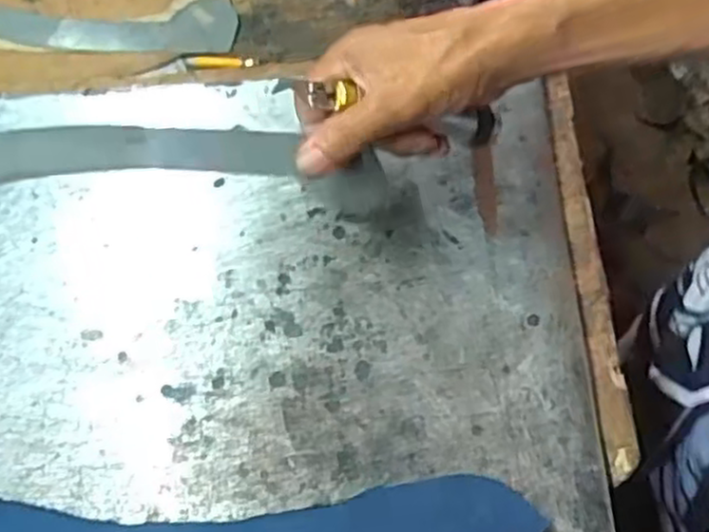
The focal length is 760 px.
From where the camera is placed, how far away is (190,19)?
2.057ft

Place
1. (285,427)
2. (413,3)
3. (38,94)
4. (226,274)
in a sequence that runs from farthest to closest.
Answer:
(413,3)
(38,94)
(226,274)
(285,427)

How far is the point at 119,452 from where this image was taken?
1.460 feet

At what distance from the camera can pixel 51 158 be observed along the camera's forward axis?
0.389 metres

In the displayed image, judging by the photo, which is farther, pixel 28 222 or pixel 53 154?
pixel 28 222

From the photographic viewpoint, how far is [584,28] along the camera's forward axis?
390 millimetres

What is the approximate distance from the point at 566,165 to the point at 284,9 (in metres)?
0.280

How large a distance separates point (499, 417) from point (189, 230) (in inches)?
9.28

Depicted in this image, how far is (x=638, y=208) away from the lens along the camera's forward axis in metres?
1.587

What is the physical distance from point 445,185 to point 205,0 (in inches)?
10.81

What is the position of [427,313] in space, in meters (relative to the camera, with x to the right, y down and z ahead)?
(0.045, 0.030, 0.475)

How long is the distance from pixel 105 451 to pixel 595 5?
0.364 m

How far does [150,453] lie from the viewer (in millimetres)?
444

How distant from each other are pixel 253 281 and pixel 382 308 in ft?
0.282

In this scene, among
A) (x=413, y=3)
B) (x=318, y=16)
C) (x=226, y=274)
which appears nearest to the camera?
(x=226, y=274)

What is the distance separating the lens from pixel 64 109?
57.1 cm

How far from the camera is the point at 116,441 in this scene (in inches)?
17.65

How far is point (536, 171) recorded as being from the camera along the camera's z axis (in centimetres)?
51.2

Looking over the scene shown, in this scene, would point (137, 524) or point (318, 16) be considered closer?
point (137, 524)

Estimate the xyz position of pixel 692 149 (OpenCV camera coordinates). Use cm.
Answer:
(73.8, -25.4, 166.0)

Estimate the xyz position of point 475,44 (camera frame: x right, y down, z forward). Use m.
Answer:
(0.062, -0.114, 0.391)

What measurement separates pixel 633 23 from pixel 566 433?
0.226m
